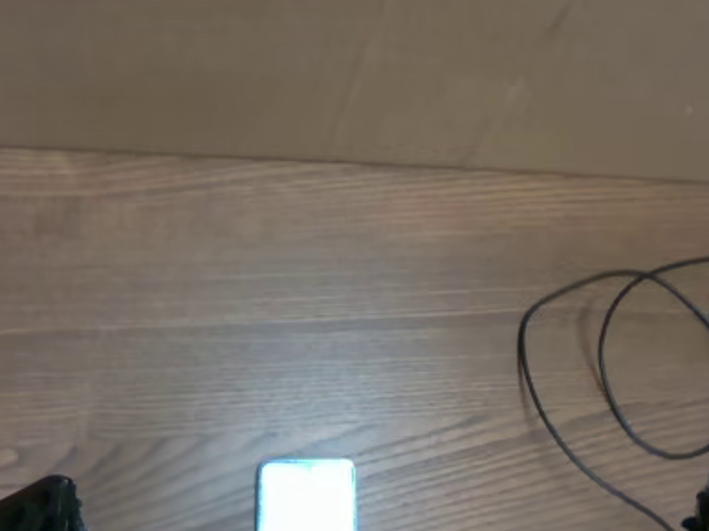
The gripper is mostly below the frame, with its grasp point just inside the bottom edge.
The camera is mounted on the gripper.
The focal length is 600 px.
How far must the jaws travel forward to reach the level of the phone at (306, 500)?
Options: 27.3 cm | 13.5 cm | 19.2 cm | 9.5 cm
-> 27.3 cm
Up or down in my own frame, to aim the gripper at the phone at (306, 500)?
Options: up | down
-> down
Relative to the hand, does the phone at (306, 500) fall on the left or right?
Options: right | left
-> left
